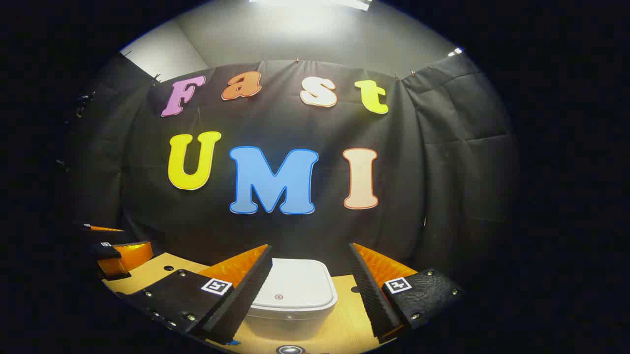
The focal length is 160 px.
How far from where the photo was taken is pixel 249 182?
0.572 metres

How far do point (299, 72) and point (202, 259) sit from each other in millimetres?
1165

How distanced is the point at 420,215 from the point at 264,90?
3.449 ft

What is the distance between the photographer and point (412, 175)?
688 millimetres

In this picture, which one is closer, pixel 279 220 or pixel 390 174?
pixel 279 220

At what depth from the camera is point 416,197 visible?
2.229 ft

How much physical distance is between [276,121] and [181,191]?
548 millimetres

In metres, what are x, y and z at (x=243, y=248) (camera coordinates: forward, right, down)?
(0.565, -0.285, 0.323)

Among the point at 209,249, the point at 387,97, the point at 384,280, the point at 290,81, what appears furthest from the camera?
the point at 387,97

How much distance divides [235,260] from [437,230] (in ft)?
2.839

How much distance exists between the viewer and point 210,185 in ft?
1.800

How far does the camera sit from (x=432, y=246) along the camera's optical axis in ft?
1.856

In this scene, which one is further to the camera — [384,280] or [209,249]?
[209,249]

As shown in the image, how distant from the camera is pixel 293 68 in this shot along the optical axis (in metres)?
0.631

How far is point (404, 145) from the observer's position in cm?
70.1

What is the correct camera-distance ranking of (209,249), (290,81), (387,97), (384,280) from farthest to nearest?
(387,97) > (290,81) > (209,249) > (384,280)

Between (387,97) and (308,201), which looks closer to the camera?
(308,201)

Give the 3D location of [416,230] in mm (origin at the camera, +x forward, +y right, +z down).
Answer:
(669, 558, 306)

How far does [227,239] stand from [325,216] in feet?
1.419

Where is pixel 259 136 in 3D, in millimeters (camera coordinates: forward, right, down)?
(592, -210, -200)

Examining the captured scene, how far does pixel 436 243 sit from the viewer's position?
551 millimetres

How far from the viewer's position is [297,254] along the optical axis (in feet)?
1.983

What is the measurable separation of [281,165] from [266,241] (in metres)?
0.354
